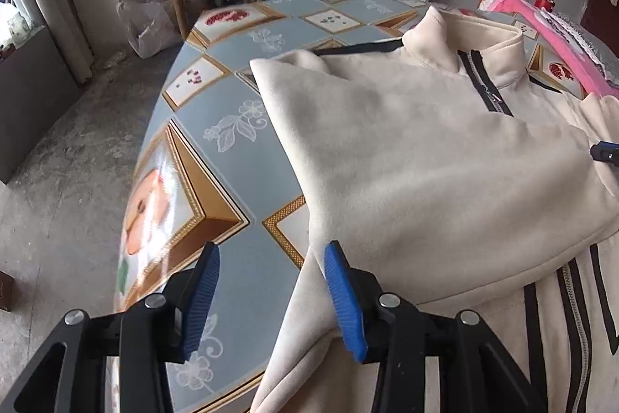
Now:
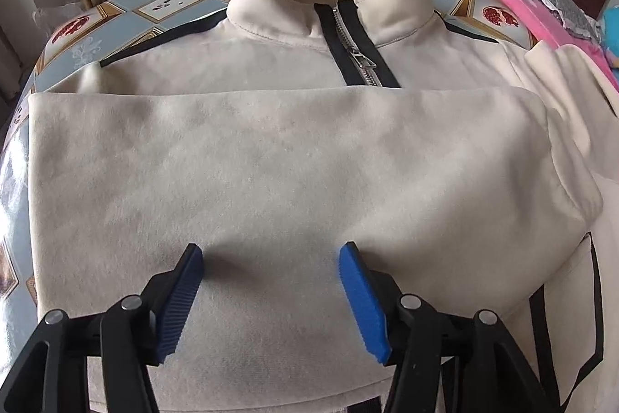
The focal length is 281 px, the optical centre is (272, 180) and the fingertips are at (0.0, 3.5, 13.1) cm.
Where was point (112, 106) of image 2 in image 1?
[352, 88]
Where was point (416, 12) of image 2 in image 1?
[517, 68]
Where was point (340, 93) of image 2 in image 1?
[490, 115]
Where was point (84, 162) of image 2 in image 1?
[338, 126]
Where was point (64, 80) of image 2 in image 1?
[282, 56]
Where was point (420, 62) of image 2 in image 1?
[520, 103]
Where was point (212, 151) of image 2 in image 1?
[431, 137]
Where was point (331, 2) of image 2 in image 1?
[465, 50]
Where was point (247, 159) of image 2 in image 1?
[454, 146]
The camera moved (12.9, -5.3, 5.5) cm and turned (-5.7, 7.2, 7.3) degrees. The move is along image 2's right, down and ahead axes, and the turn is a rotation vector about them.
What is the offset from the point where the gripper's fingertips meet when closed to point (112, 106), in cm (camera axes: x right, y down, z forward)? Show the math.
Same point in image 1: (352, 88)
Lens distortion: too large to triangulate
Estimated depth ≈ 15.8 cm
Right of the camera ≈ -10.4 cm
Down from the camera ≈ -4.8 cm
From the fingertips = (right, down, depth) - fingertips = (-10.4, -4.8, 15.8) - (0.0, 3.5, 13.1) = (-10.4, -8.3, 2.7) cm
Between the fingers? no
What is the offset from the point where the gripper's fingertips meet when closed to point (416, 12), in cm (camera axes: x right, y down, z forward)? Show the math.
Same point in image 1: (517, 68)
Lens distortion: too large to triangulate
Estimated depth ≈ 19.6 cm
Right of the camera ≈ 13.1 cm
Down from the camera ≈ -15.1 cm
From the fingertips = (right, down, depth) - fingertips = (13.1, -15.1, 19.6) - (0.0, 3.5, 13.1) = (13.1, -18.6, 6.5) cm
Between the fingers? no
